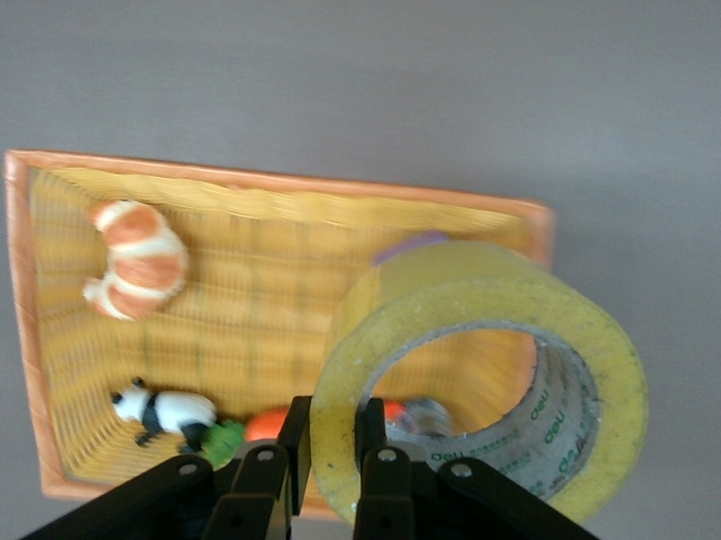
In this image, the depth of the tape @ 483,322 is roughly 13.0 centimeters.
From the lens, the tray @ 272,181 is about 31.4 centimeters away.
As the crow flies, pixel 665,137 to pixel 25,132 is 54.1 centimeters.
The picture puts pixel 138,261 at a depth of 33.3 centimeters.
